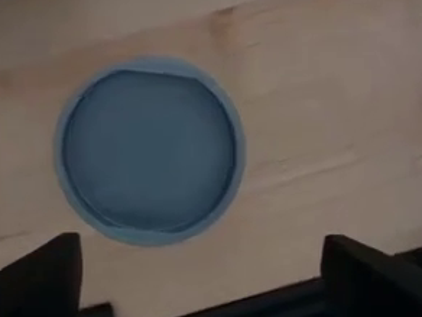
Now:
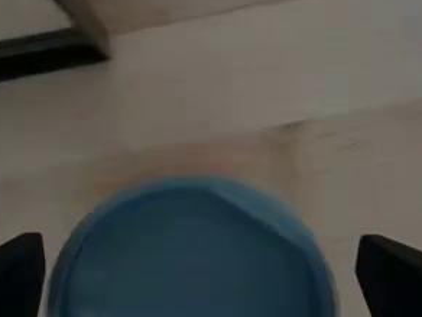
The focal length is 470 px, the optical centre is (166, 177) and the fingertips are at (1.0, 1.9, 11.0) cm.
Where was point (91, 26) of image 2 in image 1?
out of view
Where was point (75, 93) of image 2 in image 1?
out of view
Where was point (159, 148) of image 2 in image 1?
[123, 38]
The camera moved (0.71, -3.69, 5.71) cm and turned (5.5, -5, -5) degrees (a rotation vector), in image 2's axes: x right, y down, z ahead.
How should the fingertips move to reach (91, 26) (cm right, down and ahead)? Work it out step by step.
Match in image 1: out of view, so can't triangulate
Estimated depth ~ 14.0 cm
Right of the camera = (x - centre x) * depth / focal length = (91 - 166) * 14.0 / 470 = -2.2 cm
Down from the camera = (y - centre y) * depth / focal length = (26 - 177) * 14.0 / 470 = -4.5 cm
From the fingertips = (right, down, depth) - fingertips = (-2.2, -4.5, 14.0) - (1.0, 1.9, 11.0) = (-3.2, -6.4, 3.0) cm
Between the fingers? no
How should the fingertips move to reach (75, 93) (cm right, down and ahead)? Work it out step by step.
Match in image 1: out of view, so can't triangulate
Estimated depth ~ 18.9 cm
Right of the camera = (x - centre x) * depth / focal length = (75 - 166) * 18.9 / 470 = -3.7 cm
Down from the camera = (y - centre y) * depth / focal length = (93 - 177) * 18.9 / 470 = -3.4 cm
From the fingertips = (right, down, depth) - fingertips = (-3.7, -3.4, 18.9) - (1.0, 1.9, 11.0) = (-4.7, -5.3, 7.9) cm
Between the fingers? no
